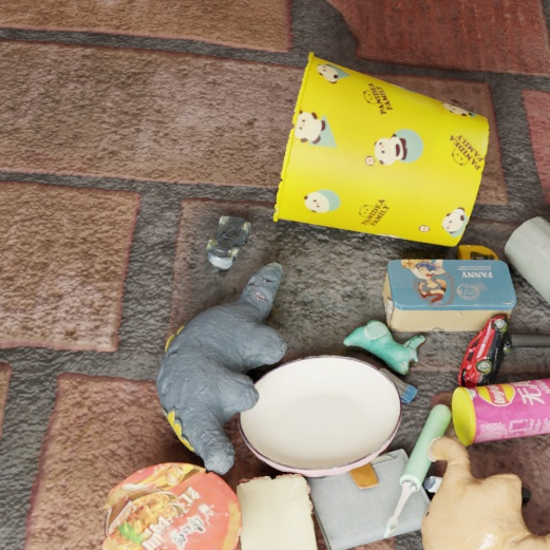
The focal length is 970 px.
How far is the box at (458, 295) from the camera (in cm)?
129.9
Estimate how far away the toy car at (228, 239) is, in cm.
131.9
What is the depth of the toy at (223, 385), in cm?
114.2
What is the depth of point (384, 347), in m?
1.236
